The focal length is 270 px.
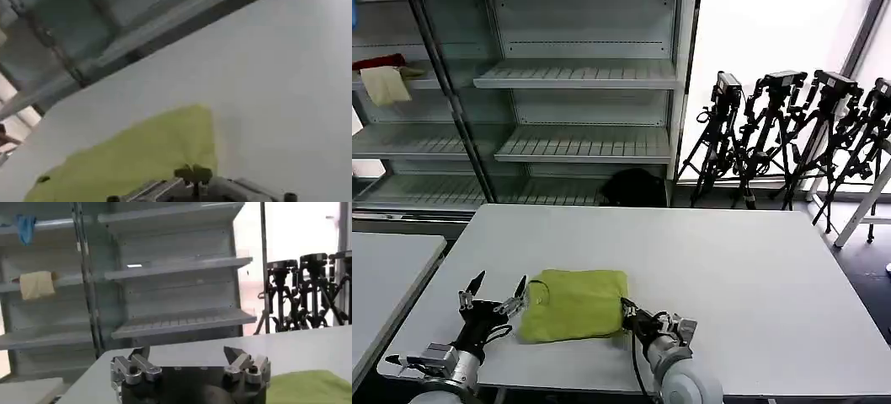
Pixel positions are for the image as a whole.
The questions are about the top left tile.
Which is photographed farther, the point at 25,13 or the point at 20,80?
the point at 20,80

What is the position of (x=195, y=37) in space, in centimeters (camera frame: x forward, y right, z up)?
(54.7, 3.9, 12.5)

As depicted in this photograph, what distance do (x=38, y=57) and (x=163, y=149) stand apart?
1769 mm

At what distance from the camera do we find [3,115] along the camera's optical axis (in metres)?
1.568

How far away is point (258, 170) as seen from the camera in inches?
8.69

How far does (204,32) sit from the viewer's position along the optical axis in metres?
0.538

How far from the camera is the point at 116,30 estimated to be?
148.0 centimetres

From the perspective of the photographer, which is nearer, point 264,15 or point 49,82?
point 264,15

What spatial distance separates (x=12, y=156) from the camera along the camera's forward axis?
631 millimetres

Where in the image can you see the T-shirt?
(125, 168)

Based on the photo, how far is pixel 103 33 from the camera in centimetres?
139.8

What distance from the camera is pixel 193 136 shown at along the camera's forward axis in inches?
10.18

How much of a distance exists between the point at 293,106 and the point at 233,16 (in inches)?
12.13

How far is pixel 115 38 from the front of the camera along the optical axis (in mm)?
1402

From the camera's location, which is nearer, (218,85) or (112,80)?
(218,85)

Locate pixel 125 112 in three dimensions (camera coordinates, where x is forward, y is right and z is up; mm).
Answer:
(461, -86, -20)

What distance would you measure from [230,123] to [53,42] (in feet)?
3.341

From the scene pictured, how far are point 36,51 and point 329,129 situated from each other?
6.145 ft
